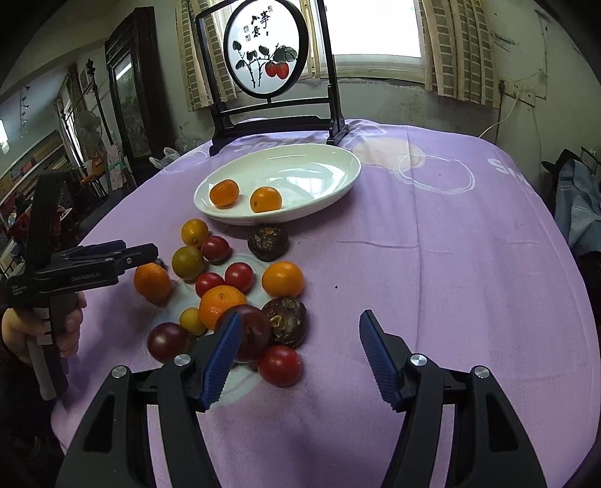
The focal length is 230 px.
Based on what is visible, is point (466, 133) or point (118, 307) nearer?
point (118, 307)

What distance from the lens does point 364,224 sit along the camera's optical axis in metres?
0.266

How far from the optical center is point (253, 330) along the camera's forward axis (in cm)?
14.4

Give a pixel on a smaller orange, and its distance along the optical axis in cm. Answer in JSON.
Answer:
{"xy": [266, 199], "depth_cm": 27.9}

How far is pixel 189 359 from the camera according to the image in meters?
0.071

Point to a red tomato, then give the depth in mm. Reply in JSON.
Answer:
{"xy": [280, 365], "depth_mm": 140}

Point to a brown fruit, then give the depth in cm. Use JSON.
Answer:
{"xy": [286, 321], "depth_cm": 16.8}

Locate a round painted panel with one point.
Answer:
[266,48]

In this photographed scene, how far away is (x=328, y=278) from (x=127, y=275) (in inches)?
10.92

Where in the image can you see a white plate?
[338,187]

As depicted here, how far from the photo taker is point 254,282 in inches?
8.94

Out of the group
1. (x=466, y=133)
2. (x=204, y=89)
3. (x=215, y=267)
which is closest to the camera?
(x=215, y=267)

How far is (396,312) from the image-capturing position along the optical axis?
180mm

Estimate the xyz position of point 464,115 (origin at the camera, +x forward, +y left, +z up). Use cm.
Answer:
(71.4, -74.3, 63.9)

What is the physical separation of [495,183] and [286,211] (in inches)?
14.39

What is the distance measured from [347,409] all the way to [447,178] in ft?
1.178

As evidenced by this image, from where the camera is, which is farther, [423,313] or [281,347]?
[423,313]

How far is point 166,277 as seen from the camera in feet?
0.727

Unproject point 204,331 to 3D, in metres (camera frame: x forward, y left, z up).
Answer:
(0.191, 0.089, -0.070)

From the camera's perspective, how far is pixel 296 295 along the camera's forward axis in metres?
0.195

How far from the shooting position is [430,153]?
374mm

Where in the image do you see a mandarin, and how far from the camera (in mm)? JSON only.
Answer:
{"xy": [224, 192], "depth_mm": 303}

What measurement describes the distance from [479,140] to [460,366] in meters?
0.584
